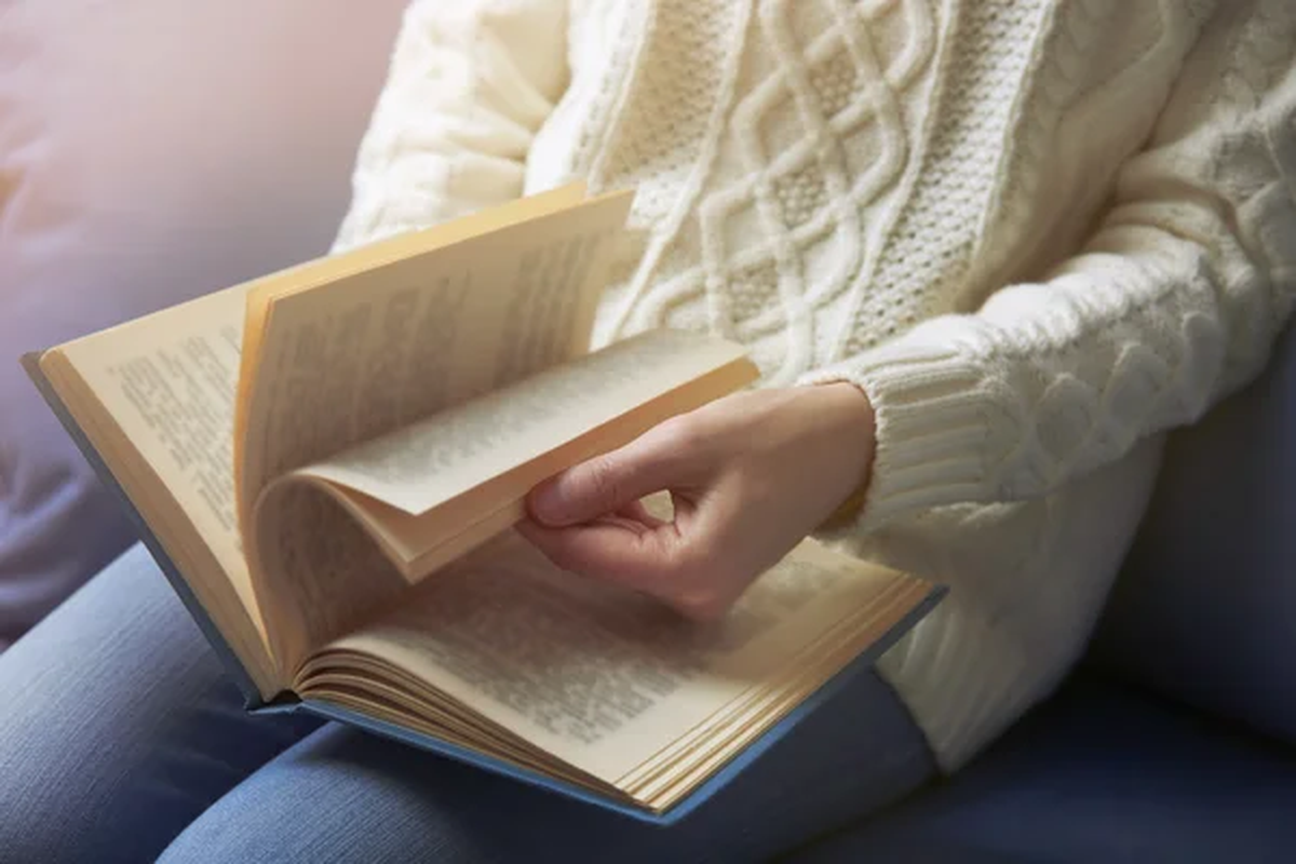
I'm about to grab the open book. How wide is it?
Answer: Looks like 26.6cm.
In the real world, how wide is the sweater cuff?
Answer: Just about 7.9cm.
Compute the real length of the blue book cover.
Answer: Best guess, 26.3cm.
